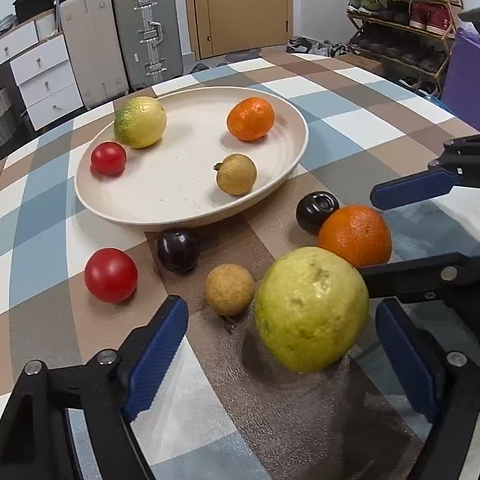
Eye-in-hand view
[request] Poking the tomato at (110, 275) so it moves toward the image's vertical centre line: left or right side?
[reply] Left.
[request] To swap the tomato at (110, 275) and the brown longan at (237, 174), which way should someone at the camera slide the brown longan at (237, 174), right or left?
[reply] Left.
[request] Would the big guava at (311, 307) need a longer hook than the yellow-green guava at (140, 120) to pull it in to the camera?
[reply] No.
